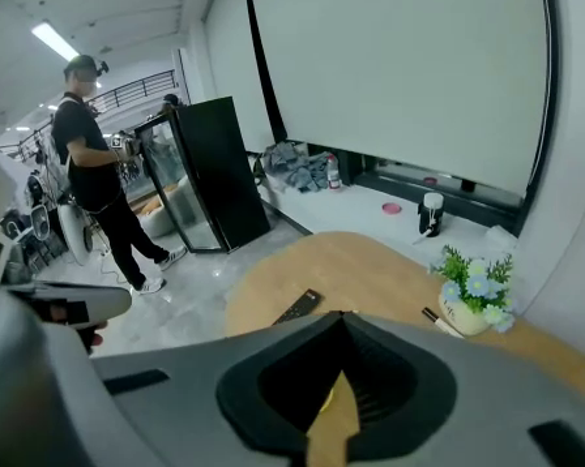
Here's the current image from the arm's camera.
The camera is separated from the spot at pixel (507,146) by 28 centimetres.
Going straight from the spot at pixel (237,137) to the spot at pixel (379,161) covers 98 centimetres.
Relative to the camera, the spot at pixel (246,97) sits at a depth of 178 centimetres.
